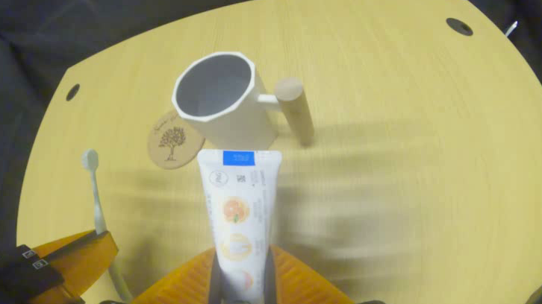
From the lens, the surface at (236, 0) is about 466 millimetres away.
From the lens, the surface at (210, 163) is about 110 millimetres away.
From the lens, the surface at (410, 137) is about 238 millimetres away.
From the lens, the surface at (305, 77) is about 300 millimetres away.
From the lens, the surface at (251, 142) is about 226 millimetres away.
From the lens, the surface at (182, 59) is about 368 millimetres away.
